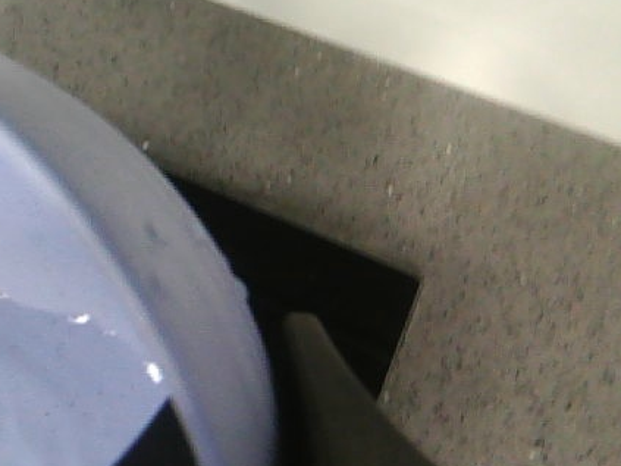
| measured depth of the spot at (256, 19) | 40.4 cm |
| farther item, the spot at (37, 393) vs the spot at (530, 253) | the spot at (530, 253) |
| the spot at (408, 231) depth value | 36.6 cm |
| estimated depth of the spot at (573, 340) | 35.2 cm |
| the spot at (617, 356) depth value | 35.1 cm |
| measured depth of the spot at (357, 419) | 8.5 cm |
